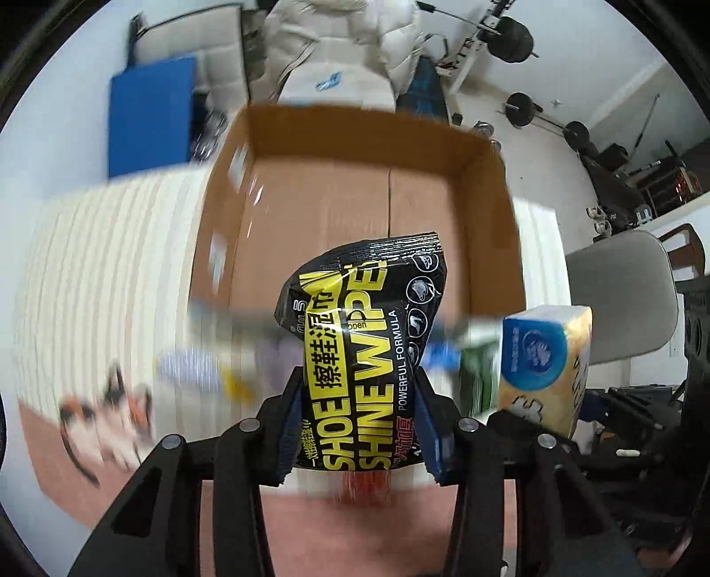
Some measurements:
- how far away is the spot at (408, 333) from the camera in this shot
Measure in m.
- I'd estimate 0.109 m.
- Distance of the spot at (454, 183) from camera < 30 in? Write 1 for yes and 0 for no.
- 1
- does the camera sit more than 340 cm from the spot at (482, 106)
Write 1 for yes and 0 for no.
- 0
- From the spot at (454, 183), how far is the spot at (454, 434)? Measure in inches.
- Straight line: 15.7 in.
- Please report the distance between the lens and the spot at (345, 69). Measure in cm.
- The spot at (345, 69) sits about 77.9 cm away.
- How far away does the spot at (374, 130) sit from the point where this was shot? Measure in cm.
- Close to 29.8 cm.
